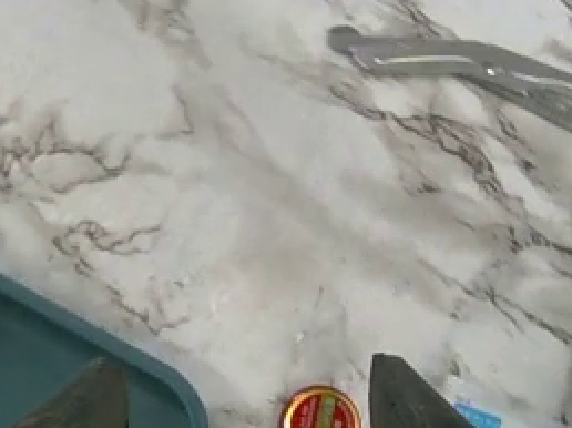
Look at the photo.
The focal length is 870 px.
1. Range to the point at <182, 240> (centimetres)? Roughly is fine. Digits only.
29
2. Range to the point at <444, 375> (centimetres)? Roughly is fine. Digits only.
28
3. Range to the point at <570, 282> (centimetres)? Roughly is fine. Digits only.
29
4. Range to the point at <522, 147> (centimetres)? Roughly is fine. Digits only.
31
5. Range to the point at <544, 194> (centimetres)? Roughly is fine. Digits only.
30
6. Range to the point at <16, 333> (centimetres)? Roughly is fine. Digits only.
28
